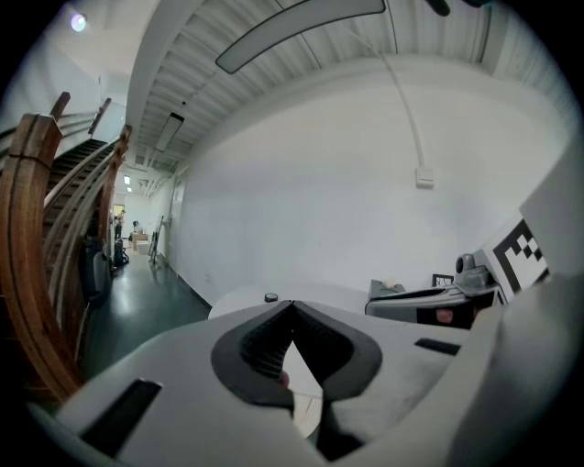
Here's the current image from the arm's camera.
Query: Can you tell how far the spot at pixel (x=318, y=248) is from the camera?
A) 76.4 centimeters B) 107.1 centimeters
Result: A
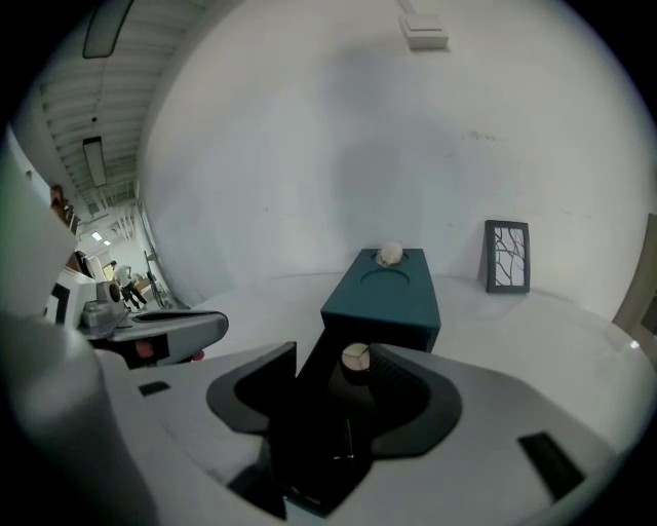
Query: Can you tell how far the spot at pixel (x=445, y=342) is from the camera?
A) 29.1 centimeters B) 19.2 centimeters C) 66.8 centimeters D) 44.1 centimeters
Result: B
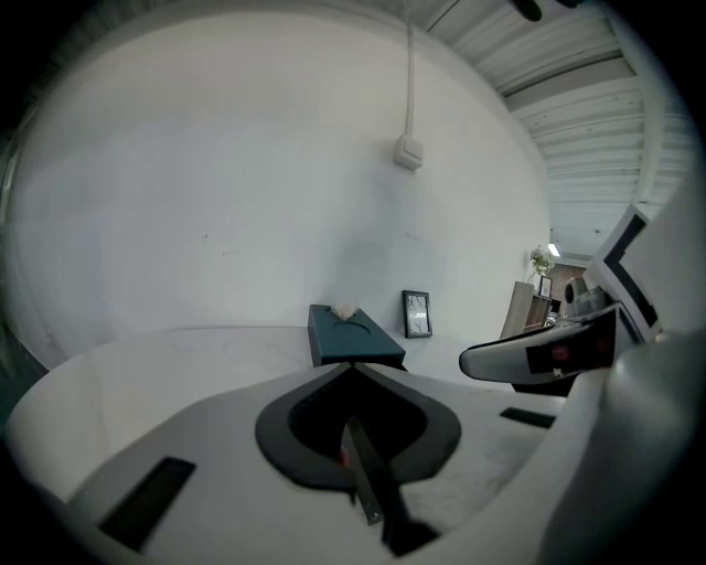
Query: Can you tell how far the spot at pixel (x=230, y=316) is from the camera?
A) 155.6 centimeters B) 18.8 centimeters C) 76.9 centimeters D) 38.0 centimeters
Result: D
